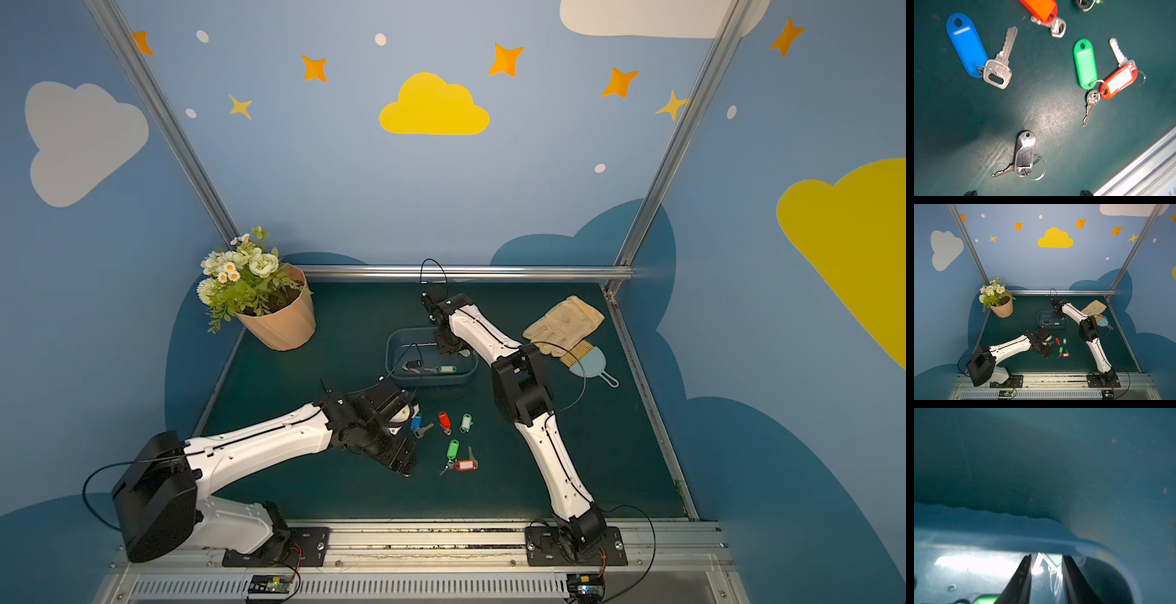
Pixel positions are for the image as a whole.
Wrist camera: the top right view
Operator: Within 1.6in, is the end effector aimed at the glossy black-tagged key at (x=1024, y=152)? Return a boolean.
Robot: True
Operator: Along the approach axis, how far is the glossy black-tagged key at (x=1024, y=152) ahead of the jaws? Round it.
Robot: 2in.
